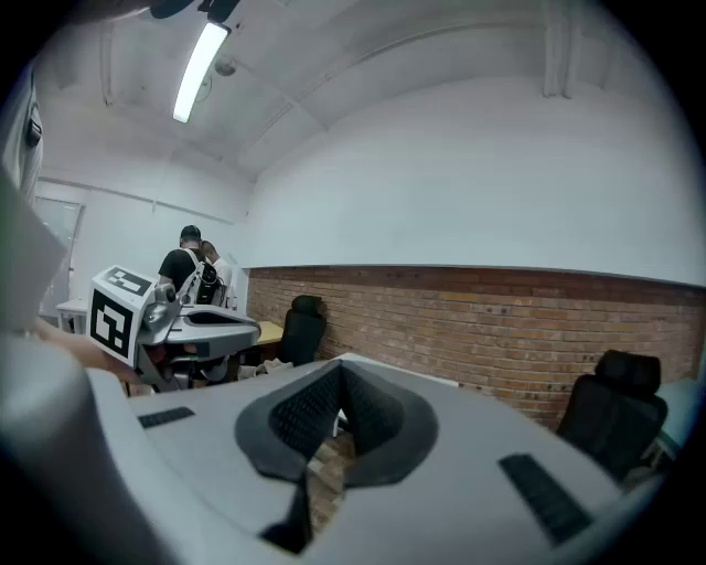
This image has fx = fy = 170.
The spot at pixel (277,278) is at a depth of 6.4 ft.
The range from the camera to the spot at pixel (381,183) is 3.5 ft.
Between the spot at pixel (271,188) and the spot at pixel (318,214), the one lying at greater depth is the spot at pixel (271,188).
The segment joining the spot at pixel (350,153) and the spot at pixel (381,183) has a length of 1.8 ft.
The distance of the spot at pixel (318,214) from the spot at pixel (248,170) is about 7.3 ft.
